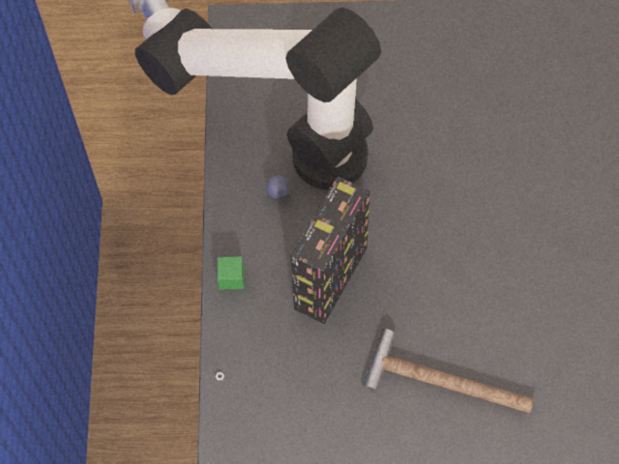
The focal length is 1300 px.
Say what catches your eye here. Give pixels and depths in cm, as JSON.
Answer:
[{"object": "ball", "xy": [278, 187], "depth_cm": 237.0}, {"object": "hammer", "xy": [434, 377], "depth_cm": 221.6}]

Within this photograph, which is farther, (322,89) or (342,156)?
(342,156)

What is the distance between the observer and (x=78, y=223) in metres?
3.017

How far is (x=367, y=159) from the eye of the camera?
2.412 metres

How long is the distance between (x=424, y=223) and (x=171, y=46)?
1.821ft

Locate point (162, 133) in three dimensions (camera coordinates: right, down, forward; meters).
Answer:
(-0.388, -0.260, 3.445)

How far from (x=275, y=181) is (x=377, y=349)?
370mm

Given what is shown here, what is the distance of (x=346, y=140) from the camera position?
2.315 meters

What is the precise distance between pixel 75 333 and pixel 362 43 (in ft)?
3.884

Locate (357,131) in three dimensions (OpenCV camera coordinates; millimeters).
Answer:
(86, -179, 2325)

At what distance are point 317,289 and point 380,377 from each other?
0.194 meters

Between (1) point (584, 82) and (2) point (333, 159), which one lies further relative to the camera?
(1) point (584, 82)

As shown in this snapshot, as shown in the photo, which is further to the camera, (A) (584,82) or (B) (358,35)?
(A) (584,82)

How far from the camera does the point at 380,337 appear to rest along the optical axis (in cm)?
225.2

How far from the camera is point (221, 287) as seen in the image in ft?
7.598

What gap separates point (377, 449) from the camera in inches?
86.08

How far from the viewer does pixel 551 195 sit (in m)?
2.398

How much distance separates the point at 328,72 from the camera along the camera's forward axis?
2067 mm
